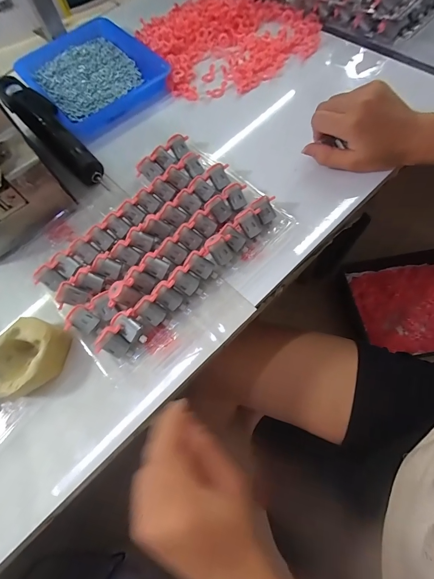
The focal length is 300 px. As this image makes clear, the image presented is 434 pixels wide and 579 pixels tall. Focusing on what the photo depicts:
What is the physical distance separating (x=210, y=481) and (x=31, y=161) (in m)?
0.33

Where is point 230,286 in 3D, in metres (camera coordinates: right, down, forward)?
(0.014, -0.003, 0.310)

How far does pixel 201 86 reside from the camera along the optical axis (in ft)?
1.43

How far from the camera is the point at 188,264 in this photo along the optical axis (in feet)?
0.97

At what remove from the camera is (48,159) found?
0.41 meters

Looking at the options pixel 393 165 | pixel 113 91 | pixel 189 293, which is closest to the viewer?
pixel 189 293

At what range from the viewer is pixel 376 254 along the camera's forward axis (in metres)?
1.07

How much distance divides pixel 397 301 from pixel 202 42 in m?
1.04

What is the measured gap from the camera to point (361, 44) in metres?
0.46

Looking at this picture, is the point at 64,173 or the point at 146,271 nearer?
the point at 146,271

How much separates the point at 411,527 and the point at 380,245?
920 mm

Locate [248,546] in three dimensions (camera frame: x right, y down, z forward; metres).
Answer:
(0.023, 0.184, 0.217)

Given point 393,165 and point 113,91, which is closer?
point 393,165

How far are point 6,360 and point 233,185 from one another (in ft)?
0.93

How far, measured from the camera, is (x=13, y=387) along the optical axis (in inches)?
10.30

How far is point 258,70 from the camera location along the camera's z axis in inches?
17.17

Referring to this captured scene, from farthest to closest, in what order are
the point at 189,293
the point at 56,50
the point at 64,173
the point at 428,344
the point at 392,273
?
the point at 392,273 > the point at 428,344 > the point at 56,50 > the point at 64,173 > the point at 189,293

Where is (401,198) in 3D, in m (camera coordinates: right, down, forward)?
(0.552, -0.273, 0.908)

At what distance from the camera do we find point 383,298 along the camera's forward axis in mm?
1115

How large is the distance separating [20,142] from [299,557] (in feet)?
2.11

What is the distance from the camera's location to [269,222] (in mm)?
327

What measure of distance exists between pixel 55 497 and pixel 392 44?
0.70 metres
